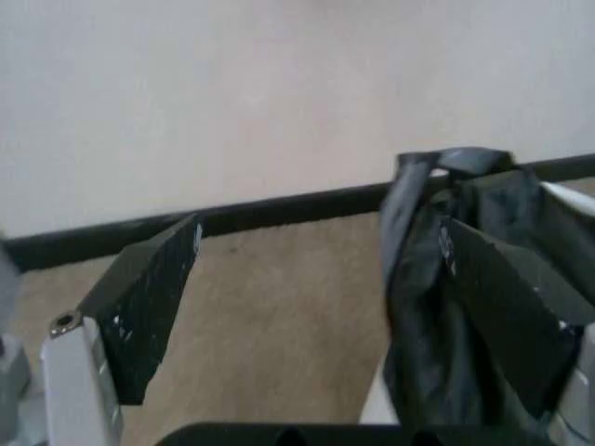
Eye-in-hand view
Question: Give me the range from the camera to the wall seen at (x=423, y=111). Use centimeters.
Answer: roughly 50.5 cm

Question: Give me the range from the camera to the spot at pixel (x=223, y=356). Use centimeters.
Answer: roughly 44.3 cm

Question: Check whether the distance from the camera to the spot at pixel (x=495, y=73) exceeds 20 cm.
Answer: yes

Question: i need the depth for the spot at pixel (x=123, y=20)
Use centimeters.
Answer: roughly 34.5 cm

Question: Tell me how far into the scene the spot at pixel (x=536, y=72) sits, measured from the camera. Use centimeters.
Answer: roughly 50.6 cm

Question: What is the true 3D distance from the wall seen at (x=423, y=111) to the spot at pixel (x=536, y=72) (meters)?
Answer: roughly 0.199 m

